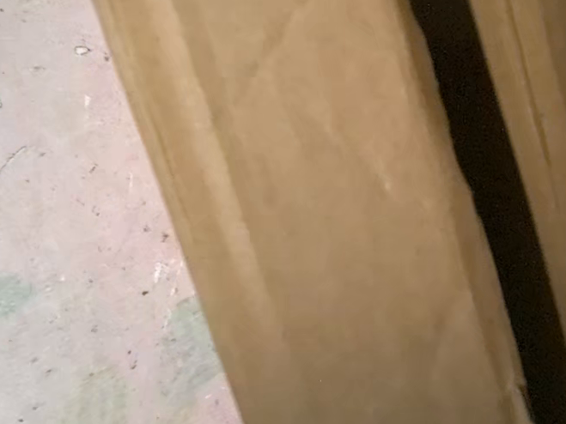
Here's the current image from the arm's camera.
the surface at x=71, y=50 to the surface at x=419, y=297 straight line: 200 millimeters
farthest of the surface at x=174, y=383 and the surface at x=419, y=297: the surface at x=174, y=383
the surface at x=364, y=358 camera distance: 95 millimeters
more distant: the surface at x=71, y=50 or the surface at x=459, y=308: the surface at x=71, y=50
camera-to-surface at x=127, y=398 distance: 268 millimeters
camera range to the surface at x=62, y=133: 252 millimeters
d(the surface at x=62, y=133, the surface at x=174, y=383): 107 millimeters
